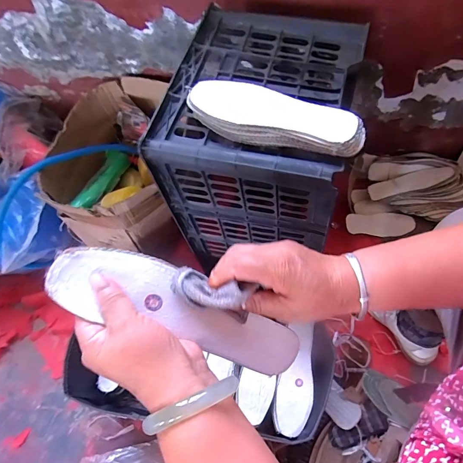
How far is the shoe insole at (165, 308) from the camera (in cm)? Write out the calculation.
Edges: (47, 271), (299, 346)
Real size ≈ 23.2 cm
Apparent size = √((299 - 47)² + (346 - 271)²) = 263 px
Focal length ≈ 330 px
Distance from the camera = focal length · real size / apparent size = 330 · 23.2 / 263 = 29.1 cm
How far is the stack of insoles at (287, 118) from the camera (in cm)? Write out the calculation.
Edges: (186, 97), (365, 141)
Real size ≈ 24.3 cm
Apparent size = √((365 - 186)² + (141 - 97)²) = 184 px
Distance from the camera = focal length · real size / apparent size = 330 · 24.3 / 184 = 43.6 cm
